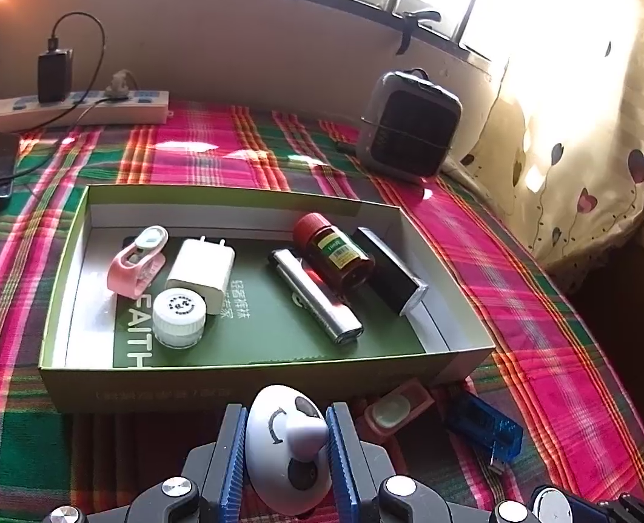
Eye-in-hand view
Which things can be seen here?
There is a shallow box, a brown bottle with a red cap, a white plug adapter, shiny cylinders, a small white tub, pink items, a translucent blue item, a power strip, a curtain and a gripper.
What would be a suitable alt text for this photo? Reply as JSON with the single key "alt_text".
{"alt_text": "Gripper holding a white object near a box of small items on a plaid cloth by a window"}
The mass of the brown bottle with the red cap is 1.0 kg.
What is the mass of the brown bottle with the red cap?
The brown bottle with the red cap has a mass of 1.0 kg.
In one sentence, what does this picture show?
A gripper holds a white rounded object in front of an open box of small items on a brightly checked cloth.
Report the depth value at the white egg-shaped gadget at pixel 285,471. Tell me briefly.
It's about 97 mm away.
